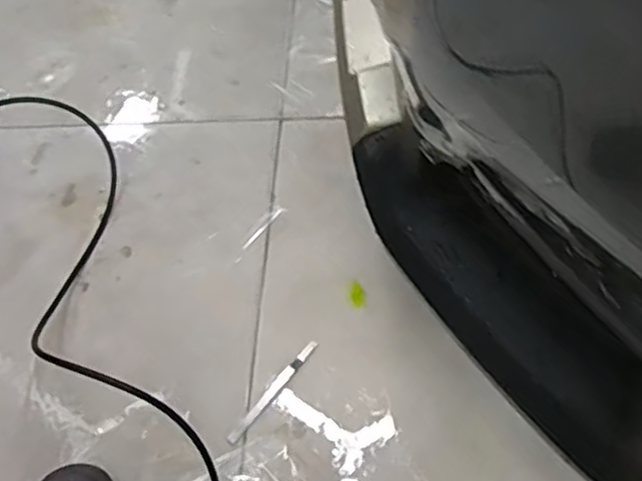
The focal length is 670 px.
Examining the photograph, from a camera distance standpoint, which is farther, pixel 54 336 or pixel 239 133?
pixel 239 133

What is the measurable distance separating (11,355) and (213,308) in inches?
10.38

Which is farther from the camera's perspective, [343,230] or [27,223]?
[27,223]

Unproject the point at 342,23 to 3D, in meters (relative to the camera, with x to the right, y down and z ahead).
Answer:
(0.023, -0.226, 0.699)

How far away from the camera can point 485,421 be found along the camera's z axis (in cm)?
76.3

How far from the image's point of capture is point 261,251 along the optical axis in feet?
2.950

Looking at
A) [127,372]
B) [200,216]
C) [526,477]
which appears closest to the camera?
[526,477]

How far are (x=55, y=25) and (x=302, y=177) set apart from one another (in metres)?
0.531

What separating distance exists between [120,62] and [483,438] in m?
0.781

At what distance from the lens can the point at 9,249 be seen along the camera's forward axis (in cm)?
97.2

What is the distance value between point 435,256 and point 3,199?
2.451ft

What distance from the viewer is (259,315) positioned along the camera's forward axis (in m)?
0.851

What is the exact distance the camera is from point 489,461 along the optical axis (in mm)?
748

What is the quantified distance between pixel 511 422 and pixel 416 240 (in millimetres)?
313

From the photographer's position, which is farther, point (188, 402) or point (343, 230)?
point (343, 230)

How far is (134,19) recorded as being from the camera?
3.670ft

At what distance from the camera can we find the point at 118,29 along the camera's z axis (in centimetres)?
110.9

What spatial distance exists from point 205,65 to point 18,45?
324 mm

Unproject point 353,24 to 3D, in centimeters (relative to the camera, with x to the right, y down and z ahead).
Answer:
(3.4, -22.1, 68.7)

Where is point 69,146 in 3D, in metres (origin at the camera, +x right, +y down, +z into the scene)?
(-0.375, -0.141, 1.009)

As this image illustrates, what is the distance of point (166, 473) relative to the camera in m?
0.769

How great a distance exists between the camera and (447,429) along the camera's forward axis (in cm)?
77.0

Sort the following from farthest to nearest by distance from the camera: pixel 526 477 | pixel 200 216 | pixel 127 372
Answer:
pixel 200 216 > pixel 127 372 > pixel 526 477
